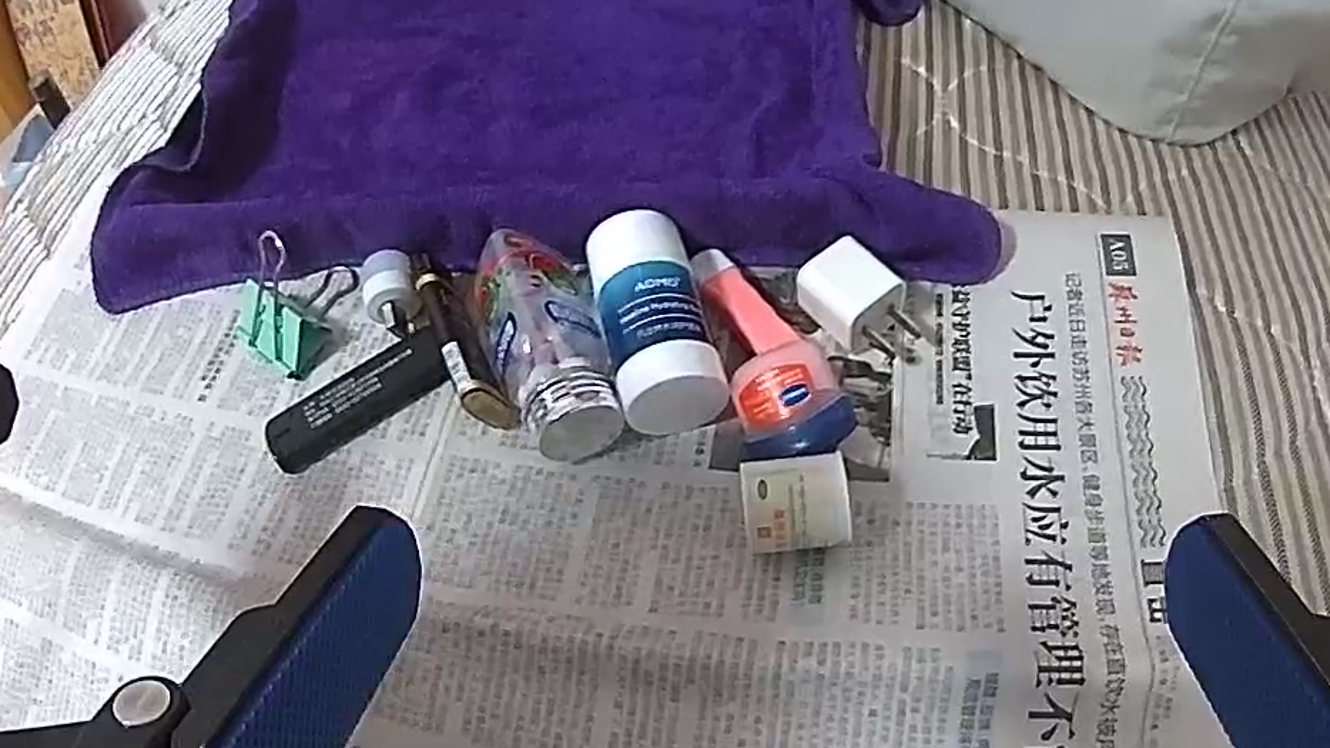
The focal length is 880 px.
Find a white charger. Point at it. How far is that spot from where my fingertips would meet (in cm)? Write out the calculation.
Where the fingertips would meet: at (801, 506), depth: about 12.9 cm
White charger: at (850, 289), depth: about 30.3 cm
Forward = object depth - fingertip depth = 30.3 - 12.9 = 17.4 cm
Right of the fingertips: about 1.8 cm
Down from the fingertips: about -2.8 cm
Total distance = sqrt(forward^2 + right^2 + down^2) = sqrt(17.4^2 + 1.8^2 + (-2.8)^2) = 17.7 cm
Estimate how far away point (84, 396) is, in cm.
29.1
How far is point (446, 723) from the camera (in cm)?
21.9
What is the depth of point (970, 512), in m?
0.272
